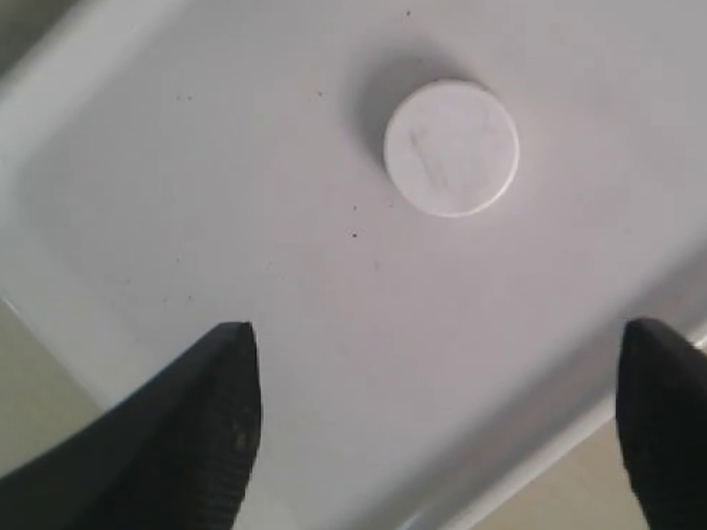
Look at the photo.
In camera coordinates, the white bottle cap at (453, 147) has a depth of 20.6 cm.
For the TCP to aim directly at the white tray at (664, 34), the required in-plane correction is 6.8 cm right and 4.1 cm up.
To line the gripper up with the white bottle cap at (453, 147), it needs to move 0.6 cm right.
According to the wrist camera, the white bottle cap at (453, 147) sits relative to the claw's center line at 1.0 cm up.
